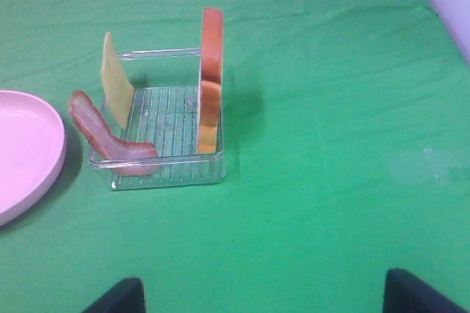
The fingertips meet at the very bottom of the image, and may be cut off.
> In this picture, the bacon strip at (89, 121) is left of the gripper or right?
left
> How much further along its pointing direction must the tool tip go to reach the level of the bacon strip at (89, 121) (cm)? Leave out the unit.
32.5
